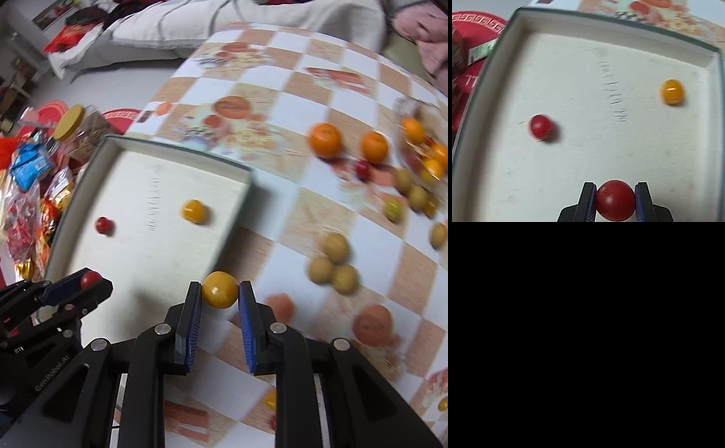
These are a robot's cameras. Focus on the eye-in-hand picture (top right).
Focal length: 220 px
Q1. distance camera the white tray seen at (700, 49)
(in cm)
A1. Its depth is about 19.7 cm.

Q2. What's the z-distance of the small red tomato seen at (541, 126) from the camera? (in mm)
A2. Its depth is about 171 mm.

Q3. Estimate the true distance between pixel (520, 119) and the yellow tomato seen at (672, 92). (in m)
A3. 0.136 m or so.

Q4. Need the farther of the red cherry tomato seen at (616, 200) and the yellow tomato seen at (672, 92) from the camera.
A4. The yellow tomato.

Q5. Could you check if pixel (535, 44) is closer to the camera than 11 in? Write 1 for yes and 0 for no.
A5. 1

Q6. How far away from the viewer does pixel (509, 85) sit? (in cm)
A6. I'd estimate 20.3 cm.

